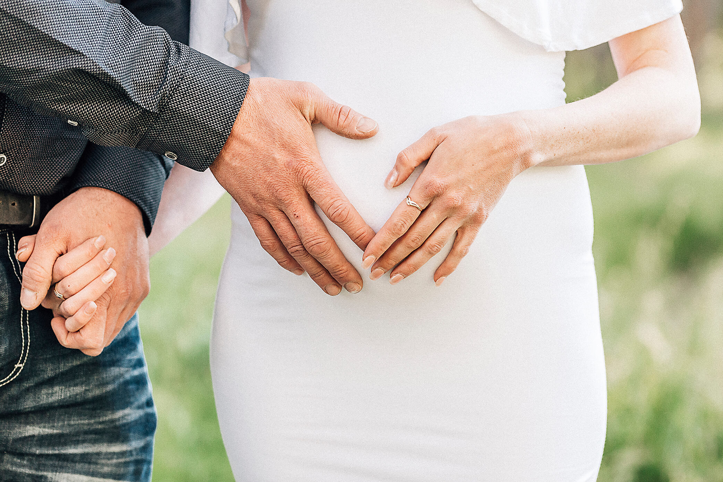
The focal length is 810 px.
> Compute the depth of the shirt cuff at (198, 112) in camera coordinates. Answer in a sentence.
The z-distance from the camera to the shirt cuff at (198, 112) is 71.6 cm.
